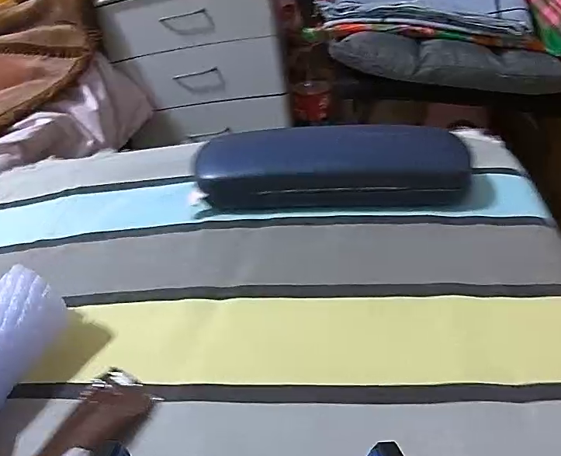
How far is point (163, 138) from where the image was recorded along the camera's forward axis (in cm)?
108.3

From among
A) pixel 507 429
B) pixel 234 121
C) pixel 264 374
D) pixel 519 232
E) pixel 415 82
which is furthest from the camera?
pixel 234 121

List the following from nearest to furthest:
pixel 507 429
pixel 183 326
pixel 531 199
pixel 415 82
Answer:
1. pixel 507 429
2. pixel 183 326
3. pixel 531 199
4. pixel 415 82

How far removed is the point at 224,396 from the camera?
159 mm

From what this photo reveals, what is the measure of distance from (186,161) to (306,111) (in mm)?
891

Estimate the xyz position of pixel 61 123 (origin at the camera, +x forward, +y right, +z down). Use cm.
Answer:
(72.5, -35.4, -18.9)

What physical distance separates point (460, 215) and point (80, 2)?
95.9 centimetres

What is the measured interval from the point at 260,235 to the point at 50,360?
11.4 centimetres

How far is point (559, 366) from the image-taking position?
154mm

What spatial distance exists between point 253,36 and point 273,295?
2.843 ft

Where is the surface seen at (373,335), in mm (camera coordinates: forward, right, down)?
(174, 35, 40)

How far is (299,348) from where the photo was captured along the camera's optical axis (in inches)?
6.83

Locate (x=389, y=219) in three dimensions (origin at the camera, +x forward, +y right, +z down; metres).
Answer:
(0.234, 0.054, -0.005)

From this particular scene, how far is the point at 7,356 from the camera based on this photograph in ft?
0.52

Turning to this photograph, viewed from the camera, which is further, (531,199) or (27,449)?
(531,199)

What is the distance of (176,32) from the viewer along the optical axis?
939 millimetres

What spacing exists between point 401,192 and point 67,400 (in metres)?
0.18

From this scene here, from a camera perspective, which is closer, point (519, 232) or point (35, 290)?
point (35, 290)

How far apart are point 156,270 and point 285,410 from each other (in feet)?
0.33

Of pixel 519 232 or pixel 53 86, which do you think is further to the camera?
pixel 53 86

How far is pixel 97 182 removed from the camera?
300 mm

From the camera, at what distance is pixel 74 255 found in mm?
240

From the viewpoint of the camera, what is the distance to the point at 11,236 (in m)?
0.27
